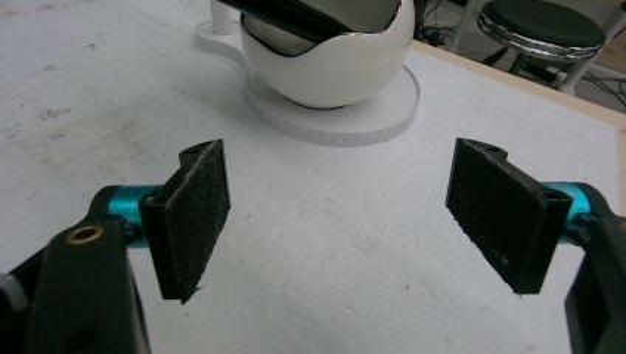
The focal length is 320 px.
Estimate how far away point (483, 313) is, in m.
0.179
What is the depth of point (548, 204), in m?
0.073
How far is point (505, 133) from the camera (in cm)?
29.6
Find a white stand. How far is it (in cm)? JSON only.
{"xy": [362, 124], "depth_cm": 26.4}
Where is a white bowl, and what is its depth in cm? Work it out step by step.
Position in the image: (331, 74)
Opposite edges: (245, 54), (406, 54)
Span in the image = 406 − 245 = 161 px
True span ≈ 11.9 cm
Distance = focal length × true span / span in the image = 320 × 11.9 / 161 = 23.7 cm
